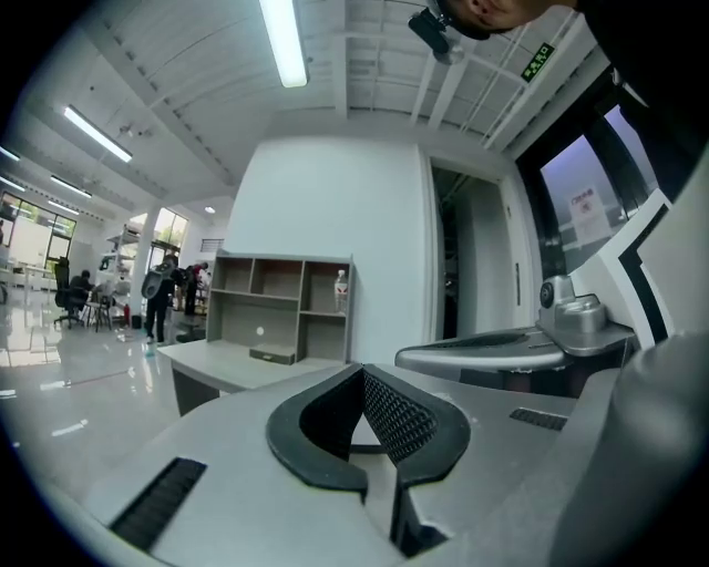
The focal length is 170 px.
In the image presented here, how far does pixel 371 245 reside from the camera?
3.368 feet

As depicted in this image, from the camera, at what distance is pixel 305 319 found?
907mm

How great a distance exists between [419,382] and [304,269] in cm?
85.4

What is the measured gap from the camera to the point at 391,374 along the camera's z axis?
92mm

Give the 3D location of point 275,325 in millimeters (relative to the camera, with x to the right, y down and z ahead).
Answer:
(-511, 264, 943)

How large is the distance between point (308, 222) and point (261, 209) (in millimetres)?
379

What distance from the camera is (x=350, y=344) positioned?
948 millimetres

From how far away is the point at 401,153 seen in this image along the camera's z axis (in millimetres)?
1135

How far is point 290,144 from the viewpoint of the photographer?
3.705ft

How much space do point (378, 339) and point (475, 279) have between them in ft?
5.287

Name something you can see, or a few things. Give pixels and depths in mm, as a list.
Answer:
- desk [237, 362]: 651 mm

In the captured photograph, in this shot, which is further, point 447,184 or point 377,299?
point 447,184

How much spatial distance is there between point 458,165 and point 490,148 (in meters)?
0.611

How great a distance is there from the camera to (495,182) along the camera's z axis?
126.0 centimetres

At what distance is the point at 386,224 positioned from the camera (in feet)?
3.434

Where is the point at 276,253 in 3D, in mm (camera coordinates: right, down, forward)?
(-530, -185, 1003)

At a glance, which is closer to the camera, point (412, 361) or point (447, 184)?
point (412, 361)
